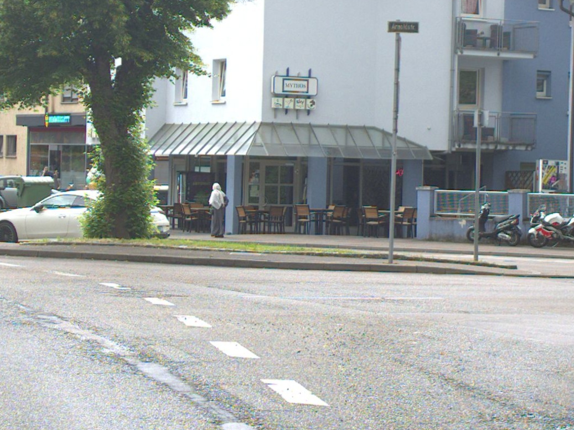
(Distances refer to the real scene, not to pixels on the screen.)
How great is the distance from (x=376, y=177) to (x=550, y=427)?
48694 millimetres

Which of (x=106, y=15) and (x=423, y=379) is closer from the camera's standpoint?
(x=423, y=379)

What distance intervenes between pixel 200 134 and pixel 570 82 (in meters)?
12.1

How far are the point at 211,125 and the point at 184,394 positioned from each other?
47.8m

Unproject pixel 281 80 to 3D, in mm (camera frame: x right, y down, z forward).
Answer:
(-172, -3968, 56464)

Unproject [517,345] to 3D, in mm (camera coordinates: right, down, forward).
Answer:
(2167, 1223, 17897)

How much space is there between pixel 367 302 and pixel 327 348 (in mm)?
7103

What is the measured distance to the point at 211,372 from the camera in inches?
558

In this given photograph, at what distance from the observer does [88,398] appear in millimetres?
12390

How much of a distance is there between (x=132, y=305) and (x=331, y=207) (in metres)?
36.2

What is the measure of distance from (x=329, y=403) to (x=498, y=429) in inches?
52.7

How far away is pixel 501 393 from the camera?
13722mm

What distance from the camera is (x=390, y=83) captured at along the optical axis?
5815 centimetres

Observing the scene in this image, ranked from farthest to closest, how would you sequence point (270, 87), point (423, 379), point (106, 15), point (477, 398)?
point (270, 87)
point (106, 15)
point (423, 379)
point (477, 398)

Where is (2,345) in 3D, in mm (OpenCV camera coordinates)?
(-2416, 1102, 16065)

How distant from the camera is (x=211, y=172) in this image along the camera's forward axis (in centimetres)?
6316

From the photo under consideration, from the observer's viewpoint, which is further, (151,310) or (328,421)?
(151,310)

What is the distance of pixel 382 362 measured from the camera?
15.7 m

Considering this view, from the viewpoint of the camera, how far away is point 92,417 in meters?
11.4

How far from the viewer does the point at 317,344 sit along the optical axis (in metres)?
17.1

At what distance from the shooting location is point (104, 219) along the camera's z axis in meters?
38.9

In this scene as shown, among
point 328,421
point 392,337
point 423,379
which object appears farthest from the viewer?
point 392,337

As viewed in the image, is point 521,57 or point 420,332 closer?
point 420,332
